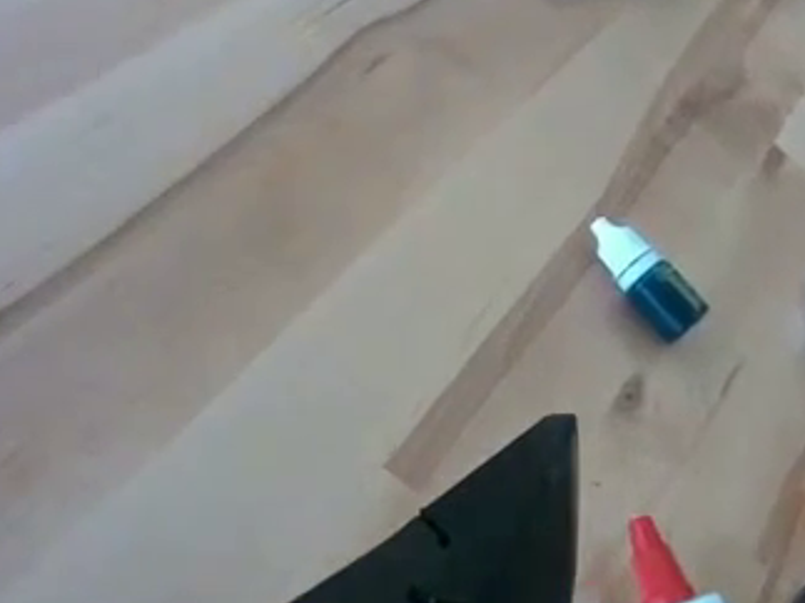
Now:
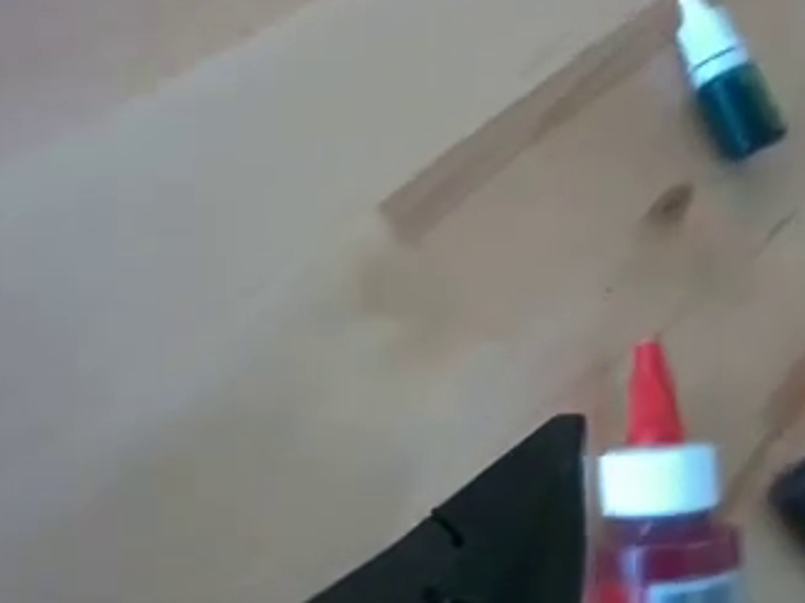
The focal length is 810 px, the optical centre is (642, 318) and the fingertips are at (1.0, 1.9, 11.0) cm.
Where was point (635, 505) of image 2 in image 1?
out of view
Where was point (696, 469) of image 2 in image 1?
out of view
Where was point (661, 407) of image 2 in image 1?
[666, 572]
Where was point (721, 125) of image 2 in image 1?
[655, 317]
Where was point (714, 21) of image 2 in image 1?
[624, 235]
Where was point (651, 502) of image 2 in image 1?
out of view
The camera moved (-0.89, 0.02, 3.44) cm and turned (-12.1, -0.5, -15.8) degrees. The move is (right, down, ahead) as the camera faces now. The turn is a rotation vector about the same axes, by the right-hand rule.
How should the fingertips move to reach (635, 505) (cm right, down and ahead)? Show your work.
In image 1: out of view, so can't triangulate
Depth by eye: about 17.3 cm
Right of the camera = (x - centre x) * depth / focal length = (635 - 642) * 17.3 / 810 = -0.1 cm
Down from the camera = (y - centre y) * depth / focal length = (505 - 318) * 17.3 / 810 = 4.0 cm
From the fingertips = (right, down, depth) - fingertips = (-0.1, 4.0, 17.3) - (1.0, 1.9, 11.0) = (-1.1, 2.1, 6.3) cm
Between the fingers? no
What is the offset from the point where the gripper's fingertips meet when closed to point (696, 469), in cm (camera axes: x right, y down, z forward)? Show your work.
In image 1: out of view, so can't triangulate
Depth by eye: about 17.5 cm
Right of the camera = (x - centre x) * depth / focal length = (696 - 642) * 17.5 / 810 = 1.2 cm
Down from the camera = (y - centre y) * depth / focal length = (469 - 318) * 17.5 / 810 = 3.3 cm
From the fingertips = (right, down, depth) - fingertips = (1.2, 3.3, 17.5) - (1.0, 1.9, 11.0) = (0.2, 1.4, 6.5) cm
Between the fingers? no
